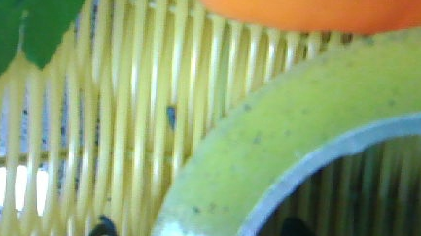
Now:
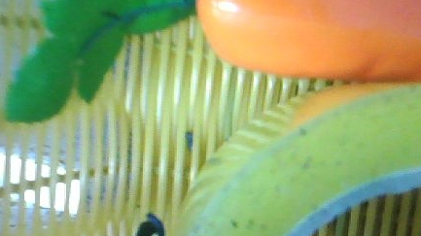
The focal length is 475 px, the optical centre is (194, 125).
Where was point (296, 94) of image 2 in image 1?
[304, 58]
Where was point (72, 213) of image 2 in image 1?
[17, 207]
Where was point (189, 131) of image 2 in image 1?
[171, 106]
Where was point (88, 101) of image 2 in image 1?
[40, 67]
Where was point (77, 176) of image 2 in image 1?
[24, 160]
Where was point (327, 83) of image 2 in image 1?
[343, 40]
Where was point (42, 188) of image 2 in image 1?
out of view
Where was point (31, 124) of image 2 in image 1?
out of view
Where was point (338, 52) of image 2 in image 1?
out of view
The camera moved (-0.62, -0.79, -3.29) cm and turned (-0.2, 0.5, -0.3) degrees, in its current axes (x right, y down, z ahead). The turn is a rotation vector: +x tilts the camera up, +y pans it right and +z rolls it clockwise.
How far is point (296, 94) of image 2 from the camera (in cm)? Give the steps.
Same point in image 1: (304, 58)
Lens distortion: small
With the camera's turn undone = (304, 58) rotated by (0.2, -0.5, 0.3) degrees = (300, 57)
Parallax in y = 57 - 94 = -37 px
Pixels from centre = 57 - 125 = -68 px
Depth = (focal length * move down - pixels from centre * move ahead) / parallax = (475 * (-0.79) - (-68) * (-3.29)) / (-37) = (-375.25 - 223.72) / (-37) = -598.97 / (-37) = 16.2 cm
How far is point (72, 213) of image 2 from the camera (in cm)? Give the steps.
Same point in image 1: (17, 207)
Lens distortion: small
With the camera's turn undone = (17, 207) rotated by (0.2, -0.5, 0.3) degrees = (12, 205)
Parallax in x = 12 - 72 = -60 px
Pixels from centre = 12 - 194 = -182 px
Depth = (focal length * move right - pixels from centre * move ahead) / parallax = (475 * (-0.62) - (-182) * (-3.29)) / (-60) = (-294.5 - 598.78) / (-60) = -893.28 / (-60) = 14.9 cm
